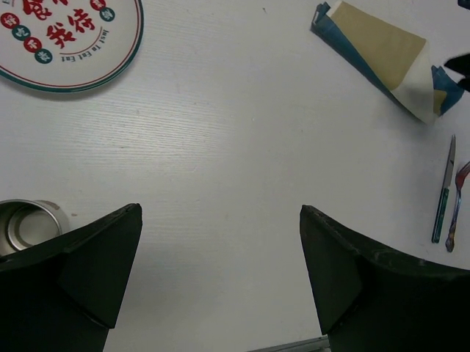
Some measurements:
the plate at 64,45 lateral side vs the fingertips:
left
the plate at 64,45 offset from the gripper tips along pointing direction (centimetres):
26.5
